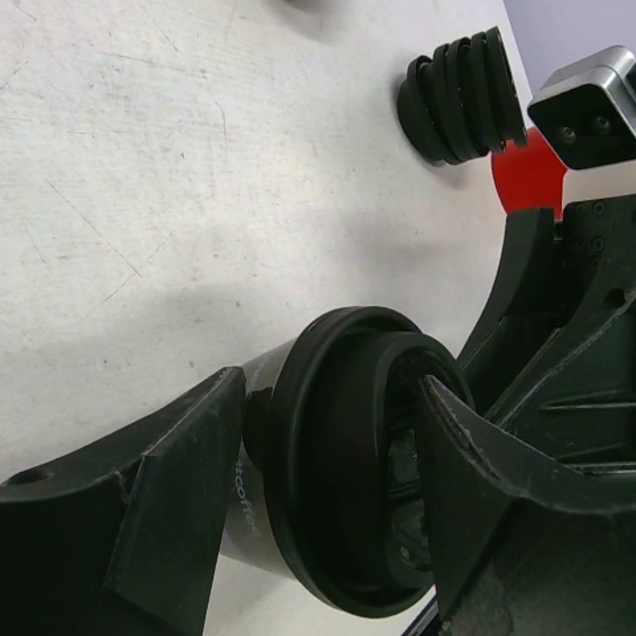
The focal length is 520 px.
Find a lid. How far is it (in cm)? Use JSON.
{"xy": [347, 463], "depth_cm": 12.4}
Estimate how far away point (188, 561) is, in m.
0.10
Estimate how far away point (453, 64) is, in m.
0.37
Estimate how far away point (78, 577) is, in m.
0.06
